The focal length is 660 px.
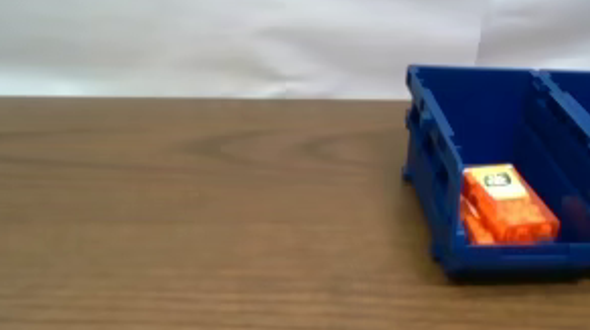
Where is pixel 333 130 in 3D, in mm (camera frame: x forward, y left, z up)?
(575, -35, 29)

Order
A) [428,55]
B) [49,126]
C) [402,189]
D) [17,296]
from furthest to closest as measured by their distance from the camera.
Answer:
[428,55] > [49,126] > [402,189] > [17,296]

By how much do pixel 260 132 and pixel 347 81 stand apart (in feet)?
0.35

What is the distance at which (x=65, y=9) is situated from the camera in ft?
1.92

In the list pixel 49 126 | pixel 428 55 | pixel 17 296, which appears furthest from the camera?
pixel 428 55

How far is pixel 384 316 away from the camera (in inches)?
14.39

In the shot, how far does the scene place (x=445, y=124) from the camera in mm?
402

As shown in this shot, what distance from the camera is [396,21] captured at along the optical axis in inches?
23.30

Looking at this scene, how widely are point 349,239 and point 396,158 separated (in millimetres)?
123

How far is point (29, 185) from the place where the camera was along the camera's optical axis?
0.48m

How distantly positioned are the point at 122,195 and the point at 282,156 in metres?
0.13

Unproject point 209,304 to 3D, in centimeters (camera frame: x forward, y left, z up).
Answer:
(37.3, 4.8, -8.0)

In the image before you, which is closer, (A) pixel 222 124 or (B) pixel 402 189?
(B) pixel 402 189

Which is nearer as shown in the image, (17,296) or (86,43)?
(17,296)

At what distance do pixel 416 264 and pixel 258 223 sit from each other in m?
0.11

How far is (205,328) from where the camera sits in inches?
14.02

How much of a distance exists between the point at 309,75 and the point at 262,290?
0.28 metres

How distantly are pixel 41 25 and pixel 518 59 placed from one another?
431mm

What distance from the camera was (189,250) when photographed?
1.374ft

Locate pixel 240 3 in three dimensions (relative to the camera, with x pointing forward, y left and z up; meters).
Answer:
(0.582, 0.046, 0.140)

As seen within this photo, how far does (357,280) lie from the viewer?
39.4 cm

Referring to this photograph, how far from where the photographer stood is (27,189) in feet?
1.57

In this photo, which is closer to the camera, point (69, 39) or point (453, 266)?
point (453, 266)
